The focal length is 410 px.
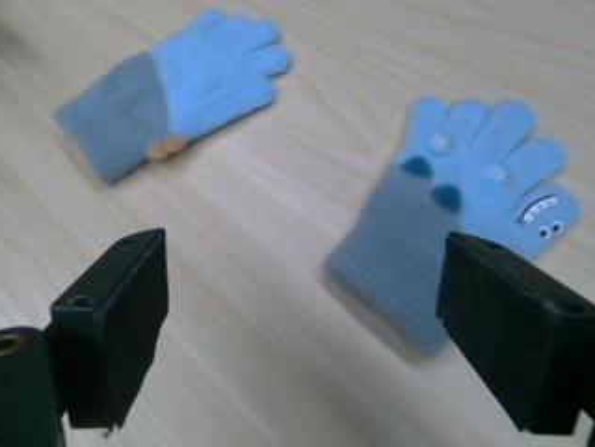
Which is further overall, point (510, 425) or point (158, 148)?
point (158, 148)

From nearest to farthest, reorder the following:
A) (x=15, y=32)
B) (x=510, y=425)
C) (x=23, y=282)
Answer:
(x=510, y=425) → (x=23, y=282) → (x=15, y=32)

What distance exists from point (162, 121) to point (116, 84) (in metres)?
0.04

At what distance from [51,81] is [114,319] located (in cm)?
23.5

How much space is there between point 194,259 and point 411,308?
9.6cm

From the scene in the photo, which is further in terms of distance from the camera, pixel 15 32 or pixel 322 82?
pixel 15 32

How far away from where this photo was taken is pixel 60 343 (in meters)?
0.06

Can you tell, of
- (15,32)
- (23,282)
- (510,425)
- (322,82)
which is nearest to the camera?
(510,425)

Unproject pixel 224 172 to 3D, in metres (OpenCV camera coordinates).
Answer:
(-0.038, -0.026, 0.206)

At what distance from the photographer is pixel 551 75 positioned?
23.1 cm

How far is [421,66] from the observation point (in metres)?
0.24

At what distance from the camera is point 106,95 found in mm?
208

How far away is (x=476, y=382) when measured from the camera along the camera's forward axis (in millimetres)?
162

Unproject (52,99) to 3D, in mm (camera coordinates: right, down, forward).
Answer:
(-147, -74, 230)

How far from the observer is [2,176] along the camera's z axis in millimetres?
206

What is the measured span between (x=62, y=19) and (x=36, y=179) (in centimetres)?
13.2

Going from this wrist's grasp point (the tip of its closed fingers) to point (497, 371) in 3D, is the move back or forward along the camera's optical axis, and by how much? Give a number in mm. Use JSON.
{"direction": "back", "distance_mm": 31}

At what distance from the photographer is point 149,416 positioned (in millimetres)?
155

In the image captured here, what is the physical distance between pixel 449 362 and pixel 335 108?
137 mm

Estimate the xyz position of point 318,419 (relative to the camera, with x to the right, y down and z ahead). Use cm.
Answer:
(0.8, 7.5, 15.6)

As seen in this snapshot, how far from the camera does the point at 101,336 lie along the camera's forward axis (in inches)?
2.44

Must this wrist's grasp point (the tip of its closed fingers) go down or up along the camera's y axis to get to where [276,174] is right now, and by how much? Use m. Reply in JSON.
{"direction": "up", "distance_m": 0.032}

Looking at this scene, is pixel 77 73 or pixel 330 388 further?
pixel 77 73

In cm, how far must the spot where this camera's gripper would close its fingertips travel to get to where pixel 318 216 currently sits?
8.3

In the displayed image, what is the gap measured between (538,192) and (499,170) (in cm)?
1.9

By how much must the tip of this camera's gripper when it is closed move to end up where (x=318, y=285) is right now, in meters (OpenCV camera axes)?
(0.010, 0.021, 0.067)

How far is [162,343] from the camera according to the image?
16.8 centimetres
